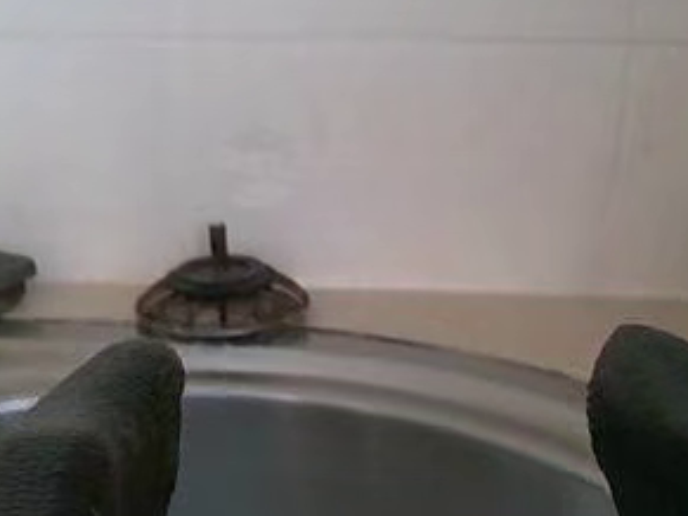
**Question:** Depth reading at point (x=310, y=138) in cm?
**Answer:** 43.9 cm

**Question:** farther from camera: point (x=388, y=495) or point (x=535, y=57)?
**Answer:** point (x=535, y=57)

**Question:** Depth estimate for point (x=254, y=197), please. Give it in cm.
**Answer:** 44.8 cm

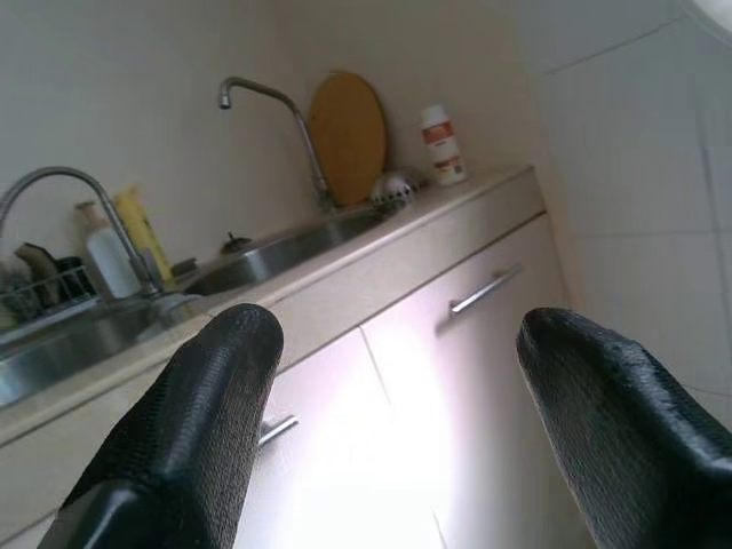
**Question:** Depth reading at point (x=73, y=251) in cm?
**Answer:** 90.9 cm

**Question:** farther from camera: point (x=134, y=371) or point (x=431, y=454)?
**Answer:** point (x=431, y=454)

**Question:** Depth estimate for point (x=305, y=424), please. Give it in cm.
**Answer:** 54.0 cm

